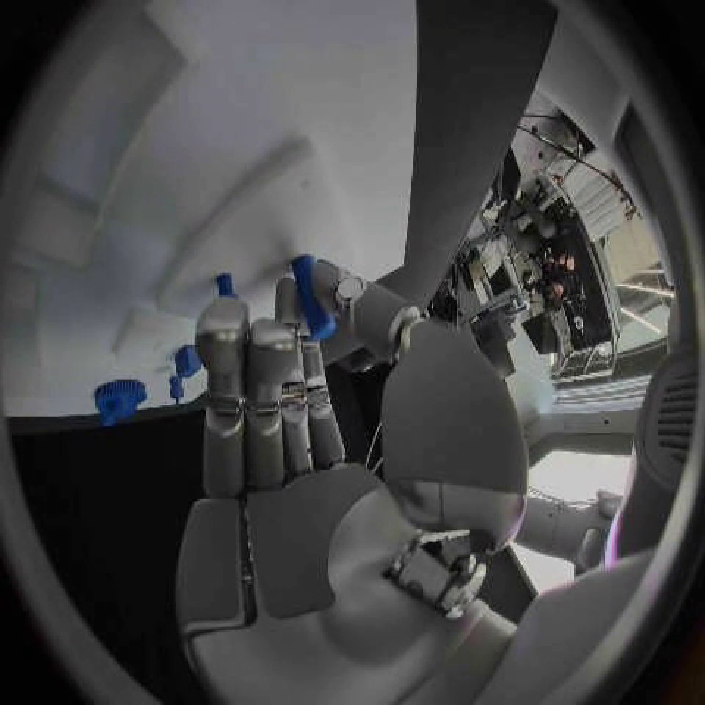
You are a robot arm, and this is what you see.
Please tell me the depth of point (497, 357) as seen from the camera. In inches, please.
about 40.8 inches
I want to know how far point (328, 251) is from the camera. In inches, please.
about 5.1 inches
Need to know if point (442, 247) is further from the camera than point (300, 223).
yes
Give me the depth of point (442, 251). In inches, please.
about 8.7 inches
Determine the distance from point (363, 163) to point (442, 247). In inches, please.
about 6.8 inches
